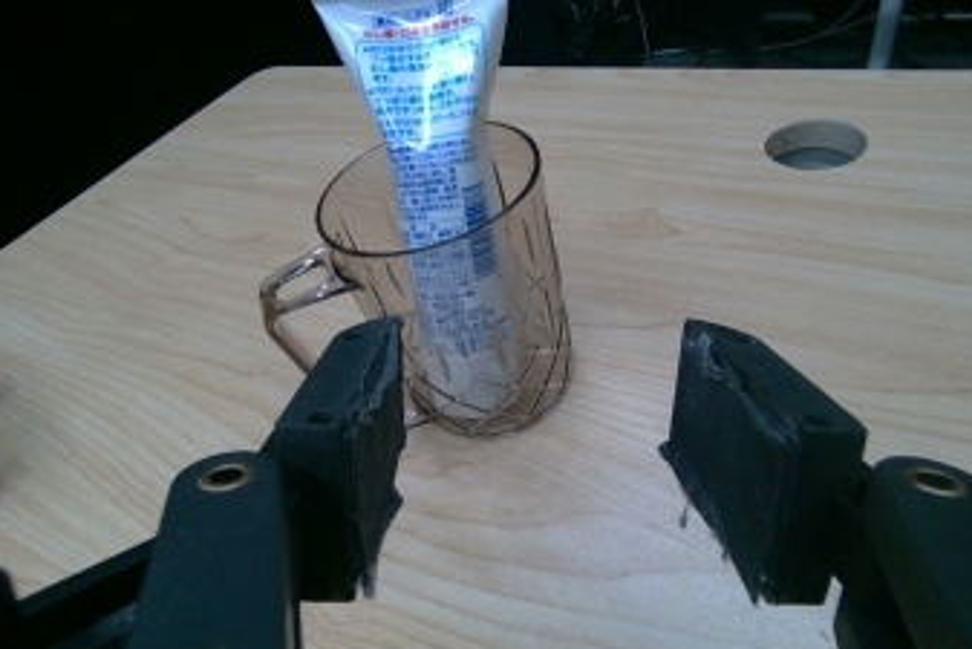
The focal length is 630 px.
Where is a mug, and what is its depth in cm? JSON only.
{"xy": [483, 327], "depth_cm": 20.9}
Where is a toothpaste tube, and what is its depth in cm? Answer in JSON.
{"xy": [419, 47], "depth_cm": 19.1}
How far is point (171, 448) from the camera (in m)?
0.30
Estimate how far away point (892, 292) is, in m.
0.26
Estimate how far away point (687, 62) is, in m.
1.80
